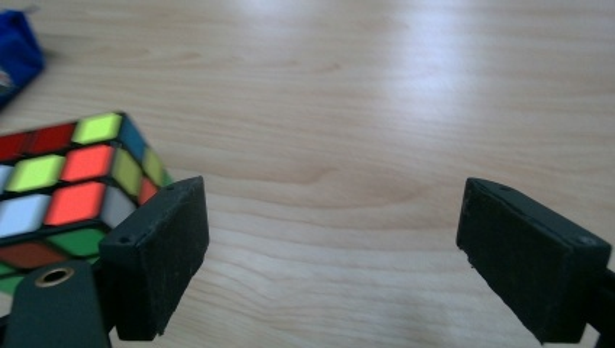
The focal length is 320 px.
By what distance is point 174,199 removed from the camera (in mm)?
77

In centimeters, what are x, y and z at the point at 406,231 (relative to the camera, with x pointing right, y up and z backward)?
(4.7, -2.7, -14.8)

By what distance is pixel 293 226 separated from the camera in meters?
0.155

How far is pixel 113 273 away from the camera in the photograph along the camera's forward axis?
61 millimetres

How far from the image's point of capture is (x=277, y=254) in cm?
14.7

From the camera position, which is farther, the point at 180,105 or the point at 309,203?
the point at 180,105

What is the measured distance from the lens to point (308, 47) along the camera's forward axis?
253 millimetres

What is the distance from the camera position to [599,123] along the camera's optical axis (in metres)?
0.177

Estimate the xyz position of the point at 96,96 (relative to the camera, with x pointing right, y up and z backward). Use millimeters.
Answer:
(-160, 59, -238)

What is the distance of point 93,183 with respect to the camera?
10.9 centimetres

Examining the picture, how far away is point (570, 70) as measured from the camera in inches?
8.14

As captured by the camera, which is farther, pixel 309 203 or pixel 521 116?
pixel 521 116

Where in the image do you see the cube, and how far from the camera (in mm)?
[68,189], 108 mm

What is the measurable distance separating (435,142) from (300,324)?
121 millimetres

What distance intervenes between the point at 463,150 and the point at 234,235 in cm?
13.2

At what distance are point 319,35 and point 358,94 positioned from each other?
0.275 ft

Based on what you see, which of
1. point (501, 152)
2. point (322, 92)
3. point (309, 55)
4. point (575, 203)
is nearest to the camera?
point (575, 203)

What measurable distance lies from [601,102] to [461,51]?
89mm
